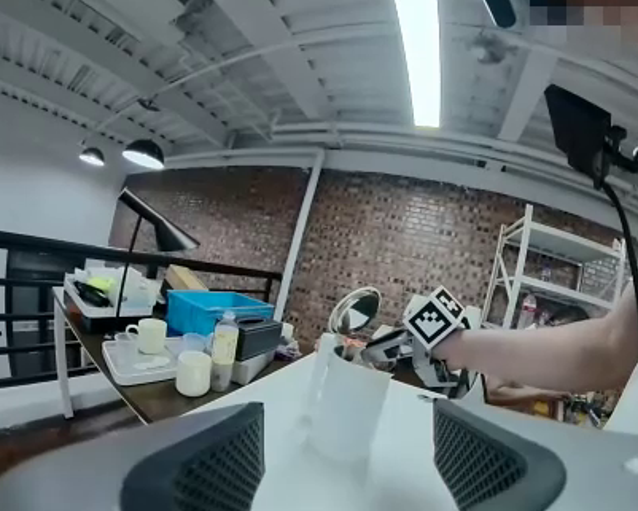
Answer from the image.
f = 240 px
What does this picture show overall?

It shows a room with a brick wall, seen past two dark gripper jaws, with a white table, a side table of cups and containers, and a person's arm reaching in from the right.

is the point at 347,414 behind pixel 427,175 depth-wise

No

I want to know how far the point at 347,414 is from pixel 303,115. I need it in meters. A rough figure will do. Leave out the unit.

3.3

Pixel 296,99 is how far from the camera (meters)? A rough figure will do. Leave out the unit.

2.3

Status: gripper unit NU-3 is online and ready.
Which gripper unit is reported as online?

The unit reported as online is NU-3.

what is distance of pixel 556,175 to the camera
I need it in meters. A rough figure will do. Leave out the unit.

1.6

